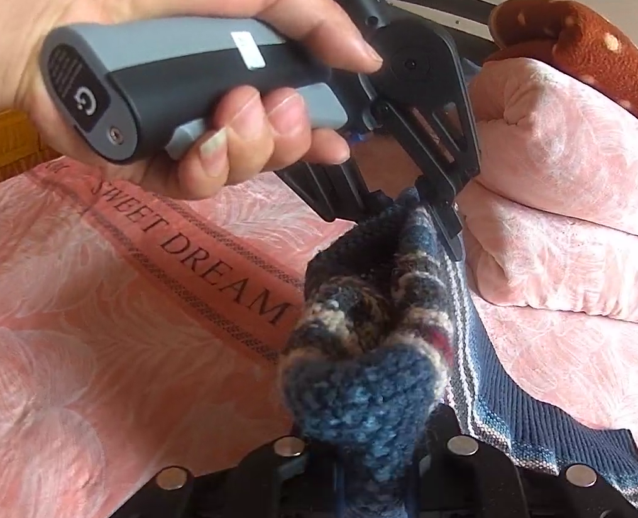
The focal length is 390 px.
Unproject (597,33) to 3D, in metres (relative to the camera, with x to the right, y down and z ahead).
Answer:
(0.357, -0.315, 0.349)

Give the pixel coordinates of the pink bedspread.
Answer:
(28, 347)

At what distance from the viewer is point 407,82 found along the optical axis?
0.158 m

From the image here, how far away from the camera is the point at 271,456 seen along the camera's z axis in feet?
0.252

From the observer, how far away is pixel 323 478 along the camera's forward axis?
0.073 m

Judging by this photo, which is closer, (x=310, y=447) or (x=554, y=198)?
(x=310, y=447)

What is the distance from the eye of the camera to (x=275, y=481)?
0.222ft

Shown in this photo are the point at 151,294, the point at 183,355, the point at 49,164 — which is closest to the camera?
the point at 183,355

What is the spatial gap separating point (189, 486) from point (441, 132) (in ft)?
0.576

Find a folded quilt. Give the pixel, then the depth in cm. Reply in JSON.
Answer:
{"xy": [594, 196], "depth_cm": 41.4}

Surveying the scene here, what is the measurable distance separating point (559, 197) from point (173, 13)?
51.7 centimetres

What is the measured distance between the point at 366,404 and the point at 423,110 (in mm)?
140

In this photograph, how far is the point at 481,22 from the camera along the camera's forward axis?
1298 mm

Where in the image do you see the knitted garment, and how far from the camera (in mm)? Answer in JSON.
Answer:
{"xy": [368, 397], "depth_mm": 76}

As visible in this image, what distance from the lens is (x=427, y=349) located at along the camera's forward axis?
0.082 meters

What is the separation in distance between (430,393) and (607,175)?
48.0 centimetres

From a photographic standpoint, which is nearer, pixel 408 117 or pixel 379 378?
pixel 379 378

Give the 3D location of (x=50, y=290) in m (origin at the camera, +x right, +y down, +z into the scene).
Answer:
(-0.301, 0.031, 0.352)

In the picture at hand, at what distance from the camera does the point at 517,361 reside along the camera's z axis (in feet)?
1.332

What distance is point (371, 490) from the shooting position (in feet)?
0.260
